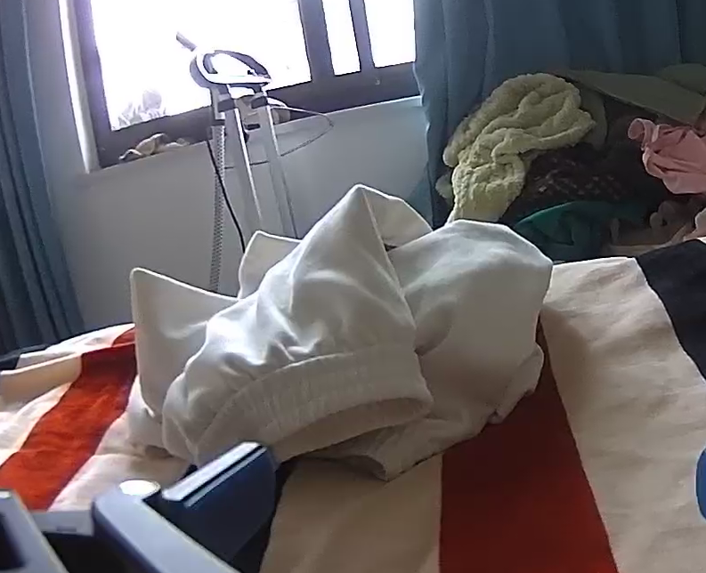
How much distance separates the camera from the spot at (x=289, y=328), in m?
0.5 m
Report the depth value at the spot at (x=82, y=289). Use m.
2.0 m
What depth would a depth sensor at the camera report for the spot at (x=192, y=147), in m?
1.9 m
